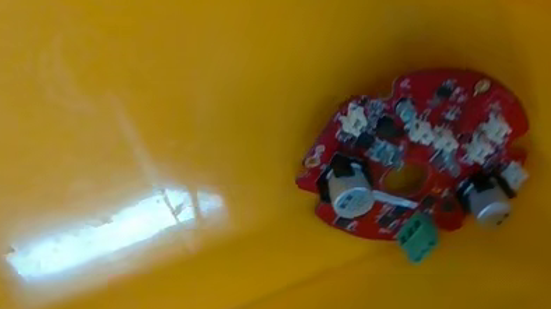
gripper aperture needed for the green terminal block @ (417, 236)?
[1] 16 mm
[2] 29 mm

1

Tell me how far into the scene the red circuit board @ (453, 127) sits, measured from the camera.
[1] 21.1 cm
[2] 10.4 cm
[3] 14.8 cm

1

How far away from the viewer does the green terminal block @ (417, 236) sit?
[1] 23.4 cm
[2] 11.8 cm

1

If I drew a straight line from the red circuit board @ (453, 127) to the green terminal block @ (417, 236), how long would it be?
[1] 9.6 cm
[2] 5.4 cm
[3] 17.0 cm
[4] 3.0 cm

2

